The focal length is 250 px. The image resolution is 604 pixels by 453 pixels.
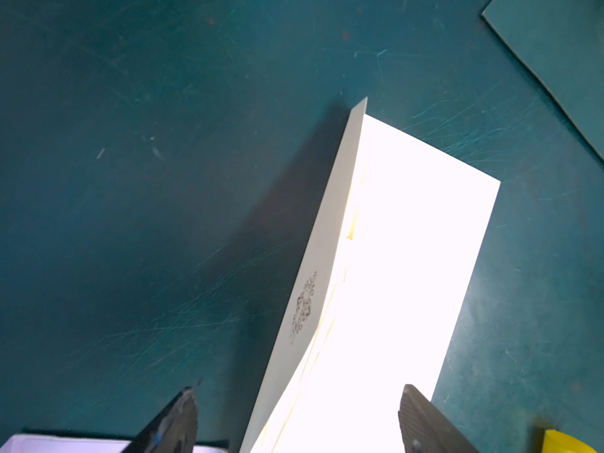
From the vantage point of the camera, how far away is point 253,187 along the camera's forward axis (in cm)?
15.0

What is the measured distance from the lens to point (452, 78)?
0.570 feet

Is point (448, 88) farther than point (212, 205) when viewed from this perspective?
Yes

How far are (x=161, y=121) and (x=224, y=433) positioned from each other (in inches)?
6.79

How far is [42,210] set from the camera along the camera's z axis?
0.132 metres

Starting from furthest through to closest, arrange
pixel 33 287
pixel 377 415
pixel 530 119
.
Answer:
pixel 530 119 → pixel 377 415 → pixel 33 287

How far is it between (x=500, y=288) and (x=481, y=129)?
0.103 m

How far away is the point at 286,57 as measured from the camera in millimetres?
156

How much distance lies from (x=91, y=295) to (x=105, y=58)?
0.119m

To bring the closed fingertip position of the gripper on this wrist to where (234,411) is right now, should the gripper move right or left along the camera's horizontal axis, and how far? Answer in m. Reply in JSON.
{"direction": "left", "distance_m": 0.039}

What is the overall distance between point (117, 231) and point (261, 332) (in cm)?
9.6

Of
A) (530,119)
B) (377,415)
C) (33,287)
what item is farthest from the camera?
(530,119)

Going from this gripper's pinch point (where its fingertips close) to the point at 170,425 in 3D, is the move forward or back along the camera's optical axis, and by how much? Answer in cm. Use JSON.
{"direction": "back", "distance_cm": 1.9}

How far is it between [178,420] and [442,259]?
16.5cm

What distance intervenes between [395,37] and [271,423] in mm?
235

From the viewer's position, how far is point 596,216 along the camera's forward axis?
0.191 m

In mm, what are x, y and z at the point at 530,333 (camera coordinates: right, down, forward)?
(164, 72, 179)

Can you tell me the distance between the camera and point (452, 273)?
0.169 metres

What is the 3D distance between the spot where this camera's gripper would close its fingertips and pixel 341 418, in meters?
0.088

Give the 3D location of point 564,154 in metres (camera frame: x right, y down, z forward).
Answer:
(0.187, -0.048, 0.187)

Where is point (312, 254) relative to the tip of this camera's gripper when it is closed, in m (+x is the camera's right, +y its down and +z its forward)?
(0.007, -0.041, 0.053)

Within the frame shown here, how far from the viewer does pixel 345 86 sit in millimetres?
161

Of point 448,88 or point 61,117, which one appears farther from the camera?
point 448,88

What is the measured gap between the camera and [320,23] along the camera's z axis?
0.523 feet

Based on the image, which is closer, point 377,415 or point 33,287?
point 33,287

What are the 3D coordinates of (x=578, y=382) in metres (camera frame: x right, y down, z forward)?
(0.209, 0.110, 0.185)

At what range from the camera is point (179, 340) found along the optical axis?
0.141 m
